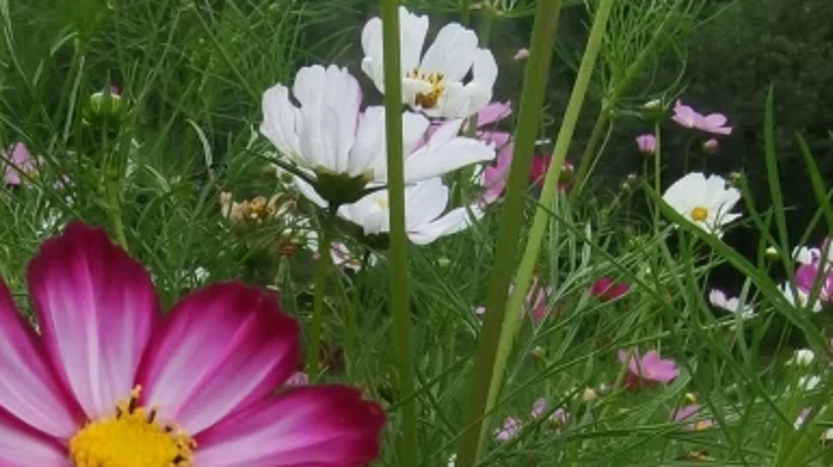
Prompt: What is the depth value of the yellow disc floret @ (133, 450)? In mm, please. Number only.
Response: 349

